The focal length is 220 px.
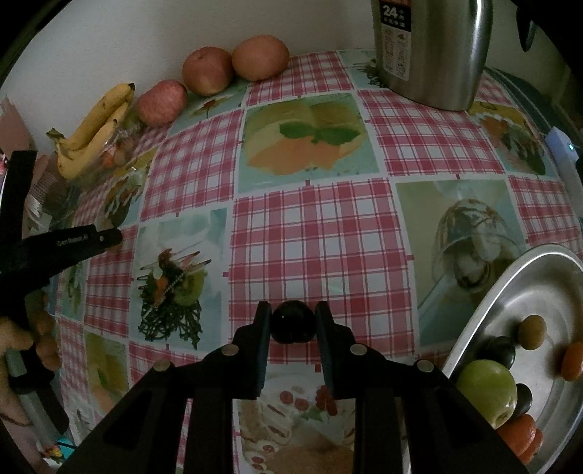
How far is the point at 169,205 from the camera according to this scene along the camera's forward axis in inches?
7.70

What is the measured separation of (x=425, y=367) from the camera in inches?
2.46

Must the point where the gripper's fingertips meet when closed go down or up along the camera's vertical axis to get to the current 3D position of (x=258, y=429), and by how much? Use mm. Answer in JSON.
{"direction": "down", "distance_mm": 89}

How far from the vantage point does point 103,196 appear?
25.1 cm

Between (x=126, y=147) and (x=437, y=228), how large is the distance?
405 mm

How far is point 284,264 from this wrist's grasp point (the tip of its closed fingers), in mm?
34

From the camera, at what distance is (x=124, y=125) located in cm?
23.0

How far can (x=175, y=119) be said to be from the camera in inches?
10.11

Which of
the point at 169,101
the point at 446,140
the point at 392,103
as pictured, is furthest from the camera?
the point at 169,101

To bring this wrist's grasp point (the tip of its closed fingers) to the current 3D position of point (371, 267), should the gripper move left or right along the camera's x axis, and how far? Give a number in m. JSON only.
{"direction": "right", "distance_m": 0.050}

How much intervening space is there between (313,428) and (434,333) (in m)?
0.099

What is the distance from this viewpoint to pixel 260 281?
0.150 meters

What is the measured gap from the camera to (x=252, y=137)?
0.627 feet

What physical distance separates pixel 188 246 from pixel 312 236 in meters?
0.104

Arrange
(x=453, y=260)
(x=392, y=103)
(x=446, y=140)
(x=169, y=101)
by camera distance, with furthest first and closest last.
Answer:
1. (x=169, y=101)
2. (x=392, y=103)
3. (x=446, y=140)
4. (x=453, y=260)

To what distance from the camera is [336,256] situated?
14.2 cm

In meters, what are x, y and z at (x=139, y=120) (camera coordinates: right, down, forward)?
(-0.250, -0.214, 0.259)

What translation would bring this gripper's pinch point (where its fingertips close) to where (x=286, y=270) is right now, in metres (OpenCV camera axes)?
(-0.004, -0.023, 0.019)

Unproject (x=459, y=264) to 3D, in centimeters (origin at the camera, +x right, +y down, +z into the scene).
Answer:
(11.3, 0.9, 11.9)

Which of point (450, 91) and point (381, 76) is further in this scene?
point (381, 76)

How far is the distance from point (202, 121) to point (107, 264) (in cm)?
21.1

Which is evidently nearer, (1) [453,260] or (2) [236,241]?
(1) [453,260]

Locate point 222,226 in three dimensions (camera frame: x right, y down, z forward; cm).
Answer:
(-5.4, -1.9, 17.1)

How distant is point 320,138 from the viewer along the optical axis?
6.77 inches

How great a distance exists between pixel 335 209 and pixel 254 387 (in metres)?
0.123

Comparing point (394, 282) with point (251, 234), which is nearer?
point (394, 282)
